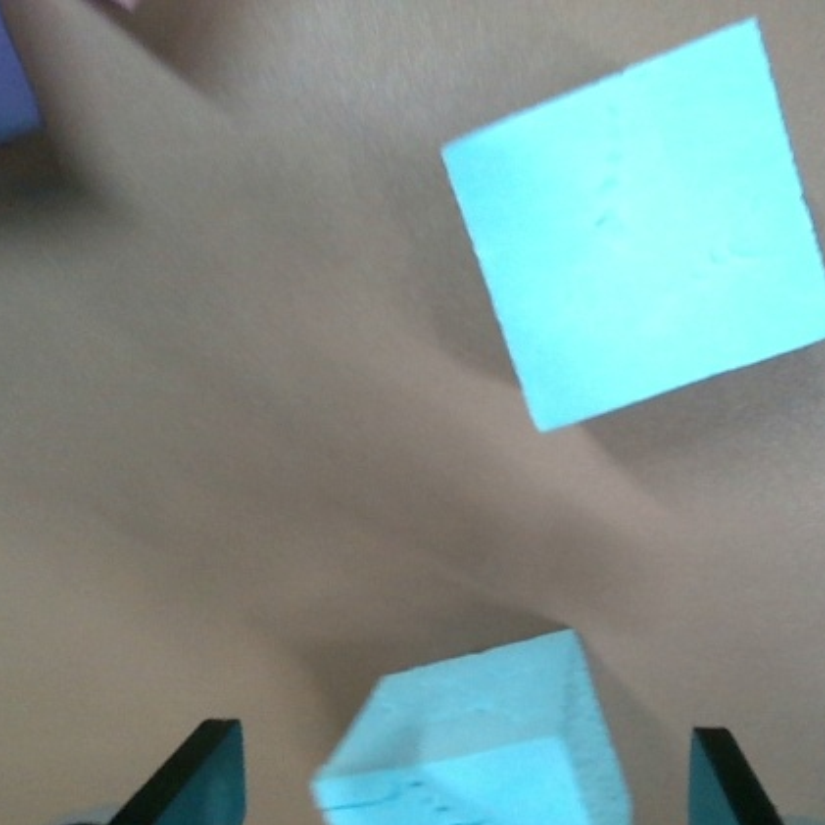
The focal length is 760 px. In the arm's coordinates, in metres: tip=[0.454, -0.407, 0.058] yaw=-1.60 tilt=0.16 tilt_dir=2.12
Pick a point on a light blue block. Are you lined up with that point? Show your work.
Light blue block: at (481, 804)
Spot straight below the gripper: (478, 737)
Error right in the image ≈ 0.001 m
Error up in the image ≈ -0.014 m
Image right, in the arm's axes = (cos(yaw), sin(yaw)) = (cos(-1.60), sin(-1.60)) = (-0.029, -1.000)
Image up, in the arm's axes = (-sin(yaw), cos(yaw)) = (1.000, -0.029)
Move = error right × image right + error up × image up = 0.001 × (-0.029, -1.000) + (-0.014) × (1.000, -0.029) = (-0.014, -0.001) m
Target = tip + move = (0.454, -0.407) + (-0.014, -0.001) = (0.440, -0.408) m
Length of the move = √((-0.014)² + (-0.001)²) = 0.014 m
Lined up (within 0.02 m)? 0.014 < 0.02, so yes
